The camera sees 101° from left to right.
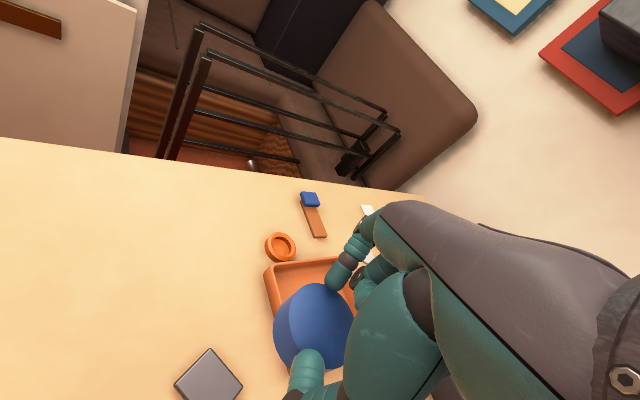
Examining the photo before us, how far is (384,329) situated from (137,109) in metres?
1.407

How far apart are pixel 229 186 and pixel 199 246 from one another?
0.433ft

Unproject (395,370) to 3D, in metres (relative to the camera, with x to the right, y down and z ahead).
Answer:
(0.021, 0.048, 0.075)

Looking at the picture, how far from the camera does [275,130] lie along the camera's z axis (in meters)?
0.848

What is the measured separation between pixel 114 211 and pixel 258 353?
25.7 cm

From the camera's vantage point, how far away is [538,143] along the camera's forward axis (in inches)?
35.32

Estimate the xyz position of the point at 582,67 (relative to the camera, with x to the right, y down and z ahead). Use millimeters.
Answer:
(772, -390, 783)

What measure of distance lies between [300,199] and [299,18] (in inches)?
44.56

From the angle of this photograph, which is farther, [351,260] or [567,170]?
[567,170]

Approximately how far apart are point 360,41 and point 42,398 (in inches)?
59.96

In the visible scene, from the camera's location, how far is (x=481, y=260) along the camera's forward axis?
0.063 m

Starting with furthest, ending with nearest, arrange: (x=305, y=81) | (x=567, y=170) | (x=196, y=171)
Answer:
(x=305, y=81), (x=567, y=170), (x=196, y=171)

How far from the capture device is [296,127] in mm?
1288

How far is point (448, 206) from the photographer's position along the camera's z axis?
110.7 cm

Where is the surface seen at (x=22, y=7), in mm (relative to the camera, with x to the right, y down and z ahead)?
(-575, -372, 515)

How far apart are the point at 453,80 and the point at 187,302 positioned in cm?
124.6

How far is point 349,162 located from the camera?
3.823 feet

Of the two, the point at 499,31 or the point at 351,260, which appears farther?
the point at 499,31

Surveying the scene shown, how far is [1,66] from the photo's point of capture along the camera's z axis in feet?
1.901

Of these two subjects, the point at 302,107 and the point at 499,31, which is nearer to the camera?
the point at 499,31

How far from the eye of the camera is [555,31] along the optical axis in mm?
881

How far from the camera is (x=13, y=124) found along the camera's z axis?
68.2 cm

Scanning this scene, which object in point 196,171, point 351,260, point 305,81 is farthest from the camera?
point 305,81
